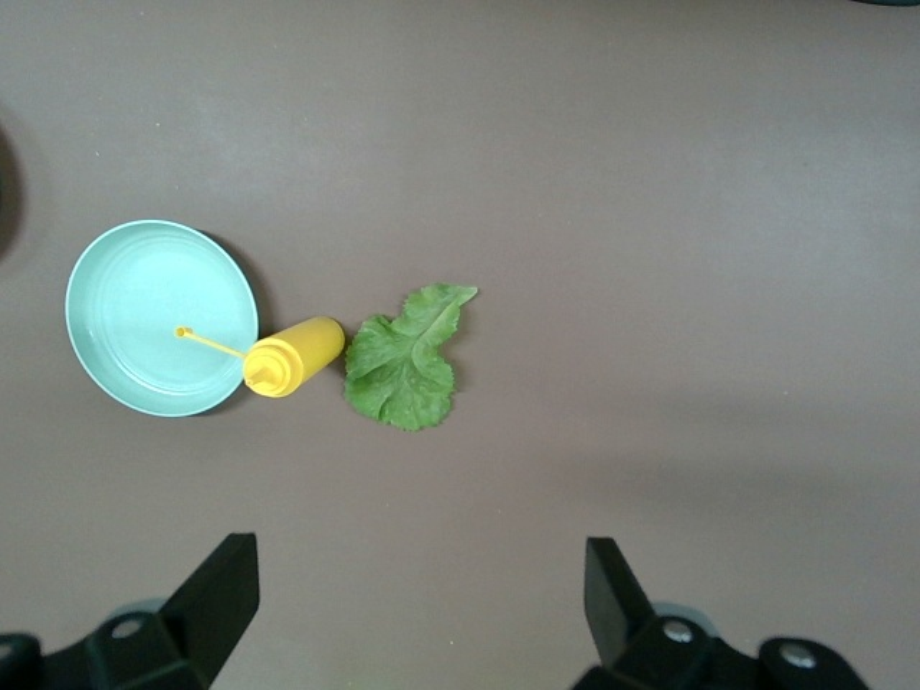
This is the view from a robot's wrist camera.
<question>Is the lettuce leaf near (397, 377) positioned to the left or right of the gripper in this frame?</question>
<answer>Easy: left.</answer>
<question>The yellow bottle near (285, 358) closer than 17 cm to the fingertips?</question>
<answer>No.</answer>
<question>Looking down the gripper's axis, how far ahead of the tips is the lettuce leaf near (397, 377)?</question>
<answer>Roughly 15.8 in ahead of the tips.</answer>
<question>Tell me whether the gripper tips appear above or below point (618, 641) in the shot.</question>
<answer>The gripper tips appear above point (618, 641) in the shot.</answer>
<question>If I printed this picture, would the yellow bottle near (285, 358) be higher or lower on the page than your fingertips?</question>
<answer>In the picture, the yellow bottle near (285, 358) appears higher than the fingertips.</answer>
